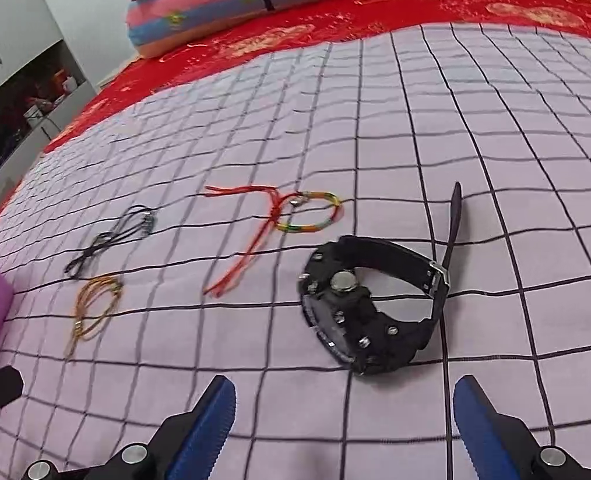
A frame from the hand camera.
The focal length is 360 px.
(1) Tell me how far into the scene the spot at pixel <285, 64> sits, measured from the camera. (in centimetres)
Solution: Approx. 48.4 centimetres
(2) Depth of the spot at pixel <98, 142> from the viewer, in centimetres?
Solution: Approx. 56.1 centimetres
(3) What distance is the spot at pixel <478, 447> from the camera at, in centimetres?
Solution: Approx. 7.8 centimetres
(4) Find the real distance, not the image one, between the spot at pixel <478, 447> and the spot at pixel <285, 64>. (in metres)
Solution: Approx. 0.520 metres
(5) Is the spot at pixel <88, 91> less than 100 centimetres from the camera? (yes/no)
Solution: No
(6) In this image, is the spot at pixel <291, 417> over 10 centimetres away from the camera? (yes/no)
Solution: Yes
